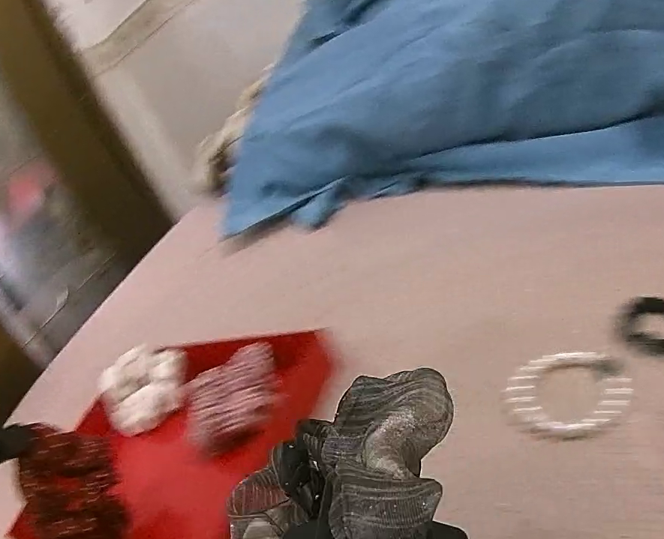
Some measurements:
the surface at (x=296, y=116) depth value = 68.9 cm.
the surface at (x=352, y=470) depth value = 8.9 cm.
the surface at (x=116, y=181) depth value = 121.4 cm.
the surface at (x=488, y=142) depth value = 54.6 cm.
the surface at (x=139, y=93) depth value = 123.5 cm.
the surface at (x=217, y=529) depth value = 25.2 cm.
